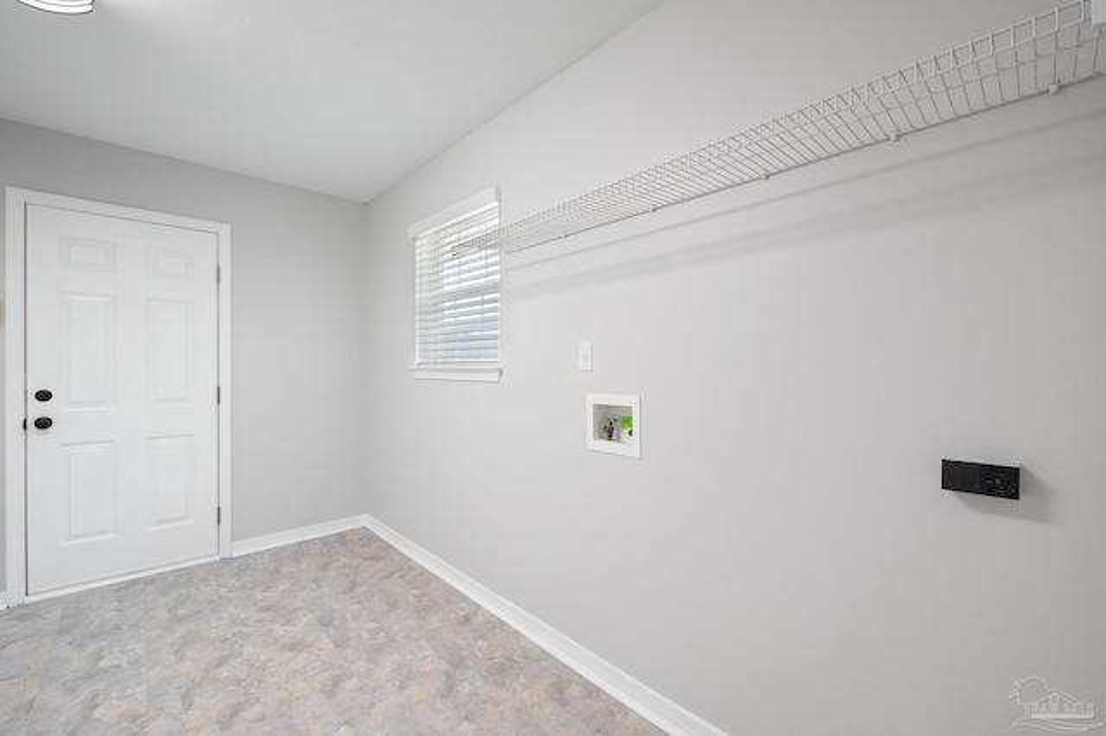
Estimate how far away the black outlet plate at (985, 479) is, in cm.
112.5
